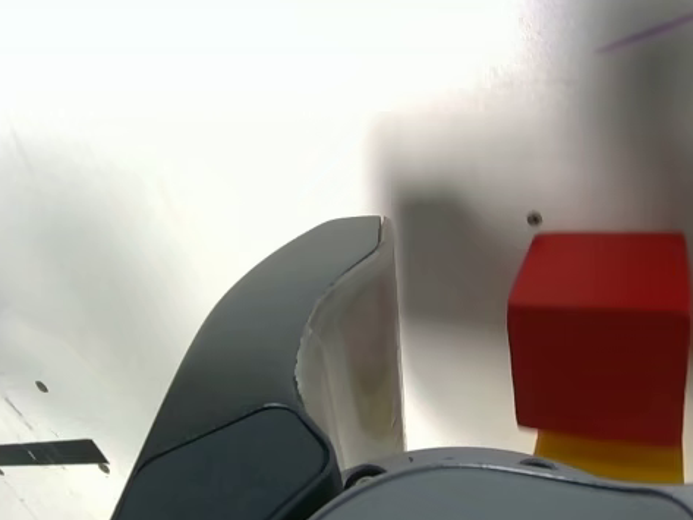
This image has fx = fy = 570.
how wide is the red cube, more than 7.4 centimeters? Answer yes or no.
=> no
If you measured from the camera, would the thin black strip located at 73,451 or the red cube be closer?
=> the red cube
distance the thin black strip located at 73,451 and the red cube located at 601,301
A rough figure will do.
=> 35 centimeters
